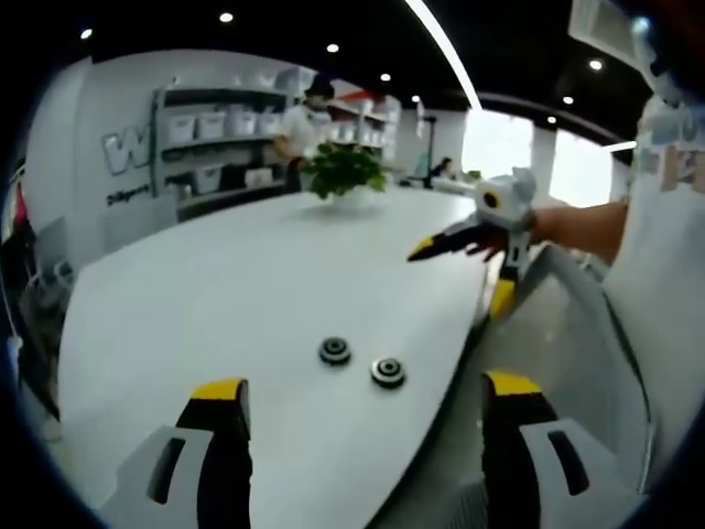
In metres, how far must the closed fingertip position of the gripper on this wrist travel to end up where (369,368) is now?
0.192

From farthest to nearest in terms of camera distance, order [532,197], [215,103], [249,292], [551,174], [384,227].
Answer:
[551,174]
[215,103]
[384,227]
[249,292]
[532,197]

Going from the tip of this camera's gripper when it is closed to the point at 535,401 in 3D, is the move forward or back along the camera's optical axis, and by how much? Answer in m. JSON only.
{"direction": "back", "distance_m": 0.047}

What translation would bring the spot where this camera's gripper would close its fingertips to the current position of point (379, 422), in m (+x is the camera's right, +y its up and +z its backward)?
(0.018, -0.111, -0.107)

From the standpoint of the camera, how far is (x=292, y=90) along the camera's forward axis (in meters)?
1.935

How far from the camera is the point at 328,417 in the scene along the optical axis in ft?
0.740

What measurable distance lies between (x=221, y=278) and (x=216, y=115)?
6.501ft

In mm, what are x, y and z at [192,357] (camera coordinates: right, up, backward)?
(-252, -130, -268)

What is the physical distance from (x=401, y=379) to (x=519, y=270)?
0.664 ft

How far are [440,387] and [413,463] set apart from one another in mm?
106

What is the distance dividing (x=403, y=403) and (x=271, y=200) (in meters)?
1.271

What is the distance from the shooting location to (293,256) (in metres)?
0.588

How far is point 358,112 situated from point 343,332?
11.752 feet

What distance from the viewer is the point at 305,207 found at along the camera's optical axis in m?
1.065

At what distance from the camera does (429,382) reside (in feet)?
0.890

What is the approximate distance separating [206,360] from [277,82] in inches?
113.49

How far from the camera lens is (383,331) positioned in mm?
359

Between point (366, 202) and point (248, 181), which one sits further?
point (248, 181)

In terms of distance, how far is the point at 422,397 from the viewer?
0.252 m

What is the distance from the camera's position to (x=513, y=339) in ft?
0.903

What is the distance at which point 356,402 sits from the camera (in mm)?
246

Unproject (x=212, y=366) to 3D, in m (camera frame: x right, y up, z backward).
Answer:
(-0.209, -0.135, -0.263)

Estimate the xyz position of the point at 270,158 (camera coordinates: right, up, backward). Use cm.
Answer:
(-109.7, 137.7, -248.2)

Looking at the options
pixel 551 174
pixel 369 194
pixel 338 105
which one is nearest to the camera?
pixel 369 194

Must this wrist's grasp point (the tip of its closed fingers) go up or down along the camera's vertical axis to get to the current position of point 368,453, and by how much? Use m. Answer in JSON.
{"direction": "down", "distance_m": 0.130}

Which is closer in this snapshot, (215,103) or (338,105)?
(215,103)

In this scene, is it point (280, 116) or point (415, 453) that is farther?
point (280, 116)
